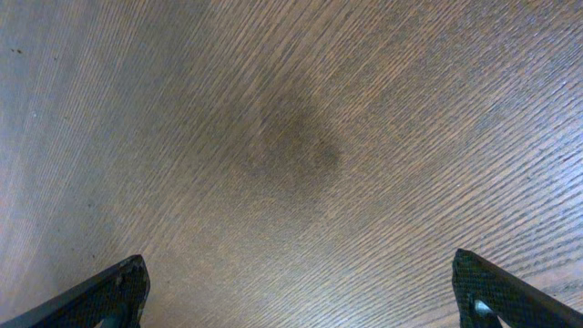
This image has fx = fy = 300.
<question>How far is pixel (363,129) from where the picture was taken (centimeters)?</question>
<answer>Roughly 15.9 centimeters from the viewpoint.</answer>
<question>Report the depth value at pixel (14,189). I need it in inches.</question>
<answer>The camera is 11.5 inches from pixel (14,189).</answer>
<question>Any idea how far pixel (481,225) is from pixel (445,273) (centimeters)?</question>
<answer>3.4 centimeters or so.</answer>
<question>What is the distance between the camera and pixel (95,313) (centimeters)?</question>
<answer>Close to 6.7 centimeters.</answer>
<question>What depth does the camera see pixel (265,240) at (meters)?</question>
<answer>It's about 0.200 meters away.</answer>
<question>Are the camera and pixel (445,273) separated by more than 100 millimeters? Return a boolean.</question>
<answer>true</answer>
